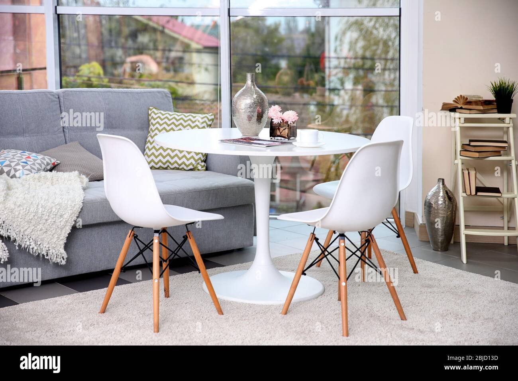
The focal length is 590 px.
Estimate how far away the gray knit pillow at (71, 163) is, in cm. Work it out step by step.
Edges: (40, 152), (103, 171)
Physical span ≈ 40.6 cm
Span in the image = √((103 - 40)² + (171 - 152)²) = 66 px
Depth = focal length × physical span / span in the image = 590 × 40.6 / 66 = 362.9 cm
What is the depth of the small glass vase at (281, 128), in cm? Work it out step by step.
Edges: (269, 129), (296, 129)
Physical span ≈ 13.7 cm
Span in the image = 296 - 269 = 27 px
Depth = focal length × physical span / span in the image = 590 × 13.7 / 27 = 299.4 cm
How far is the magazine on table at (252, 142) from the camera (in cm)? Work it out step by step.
Edges: (223, 139), (288, 143)
Physical span ≈ 30.7 cm
Span in the image = √((288 - 223)² + (143 - 139)²) = 65 px
Depth = focal length × physical span / span in the image = 590 × 30.7 / 65 = 278.7 cm
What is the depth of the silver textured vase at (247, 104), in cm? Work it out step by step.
Edges: (253, 73), (247, 136)
Physical span ≈ 32.6 cm
Span in the image = √((253 - 247)² + (136 - 73)²) = 63 px
Depth = focal length × physical span / span in the image = 590 × 32.6 / 63 = 305.3 cm
